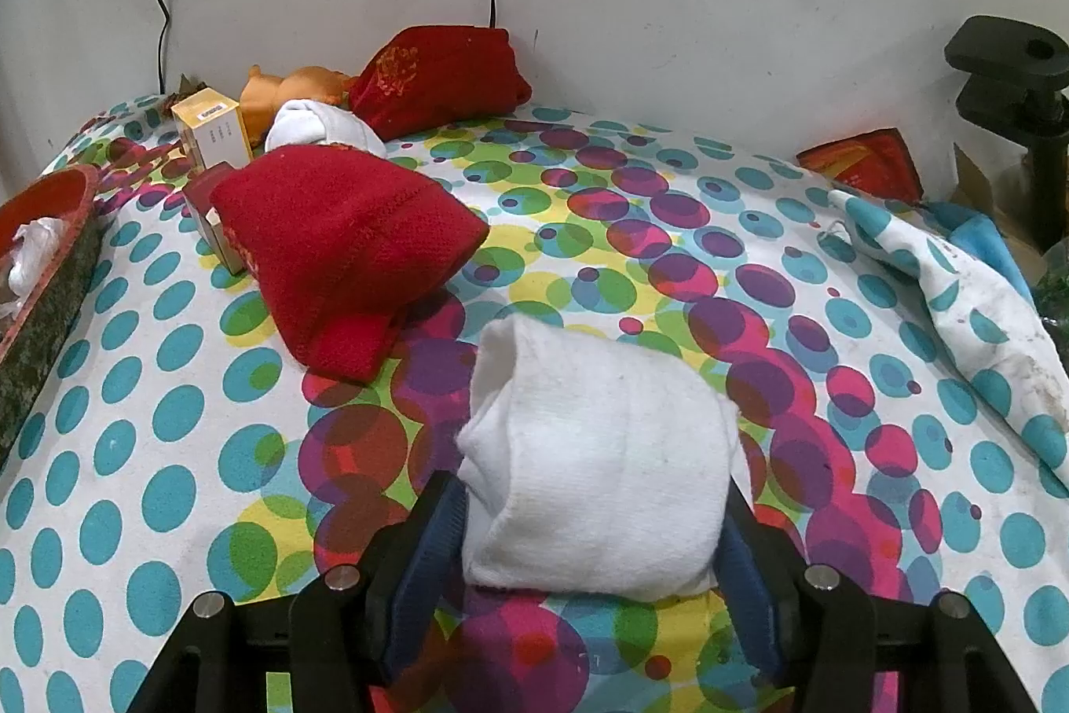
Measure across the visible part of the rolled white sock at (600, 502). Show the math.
True size ≈ 5.7 cm
Endpoints: (592, 594), (615, 341)
Apparent size = √((615 − 592)² + (594 − 341)²) = 254 px
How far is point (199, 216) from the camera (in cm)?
15.8
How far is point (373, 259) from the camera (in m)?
0.130
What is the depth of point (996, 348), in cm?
14.6
